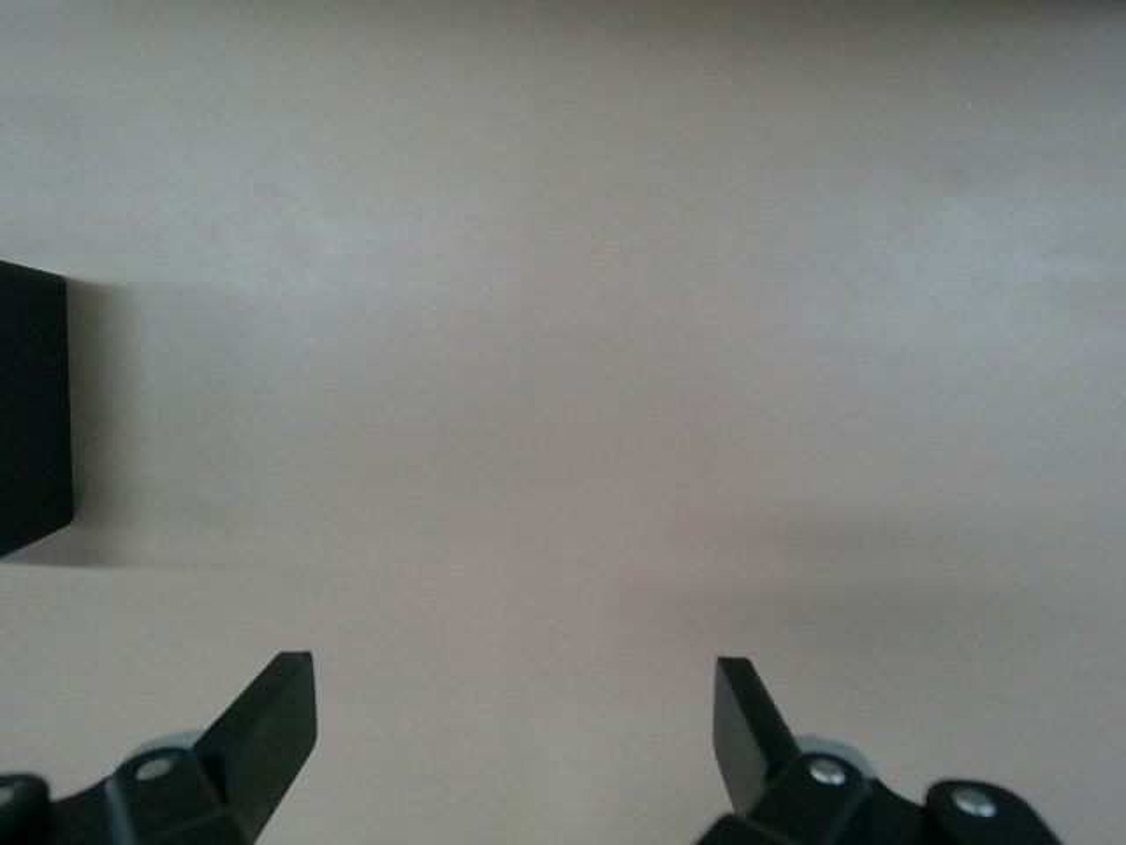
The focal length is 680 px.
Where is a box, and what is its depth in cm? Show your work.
Position in the image: (30, 405)
Opposite edges: (36, 270), (36, 541)
Apparent size = 541 − 270 = 271 px
Real size ≈ 22.0 cm
Distance from the camera = focal length × real size / apparent size = 680 × 22.0 / 271 = 55.2 cm
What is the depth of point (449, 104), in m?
0.557
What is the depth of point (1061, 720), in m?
0.616
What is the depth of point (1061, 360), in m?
0.578
